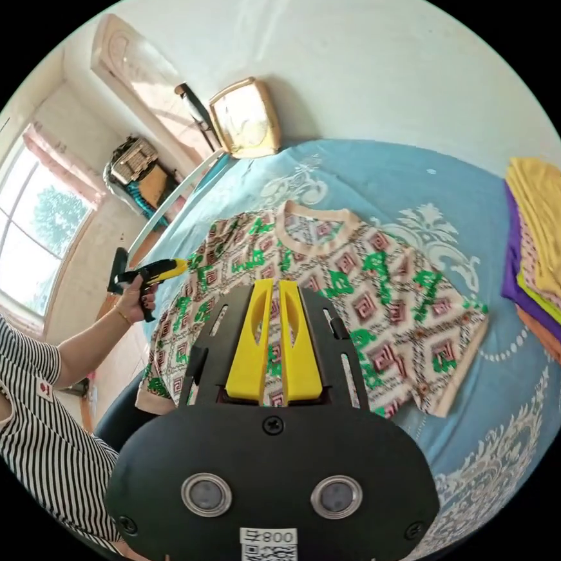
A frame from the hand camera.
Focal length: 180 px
which is deeper pixel column 365, row 230 or pixel column 228, row 342

pixel column 365, row 230

I want to know how far pixel column 252, row 207 is from the camera. [millimeters] Just the number.

537

Range to pixel column 195, row 245? [millimeters] Just the number.

581

Find the distance between pixel column 371, row 271 and the camera. [millimeters] Just the number.

301

Could you estimate how far pixel column 205, row 209 is from the camera? [millimeters] Just the number.

681

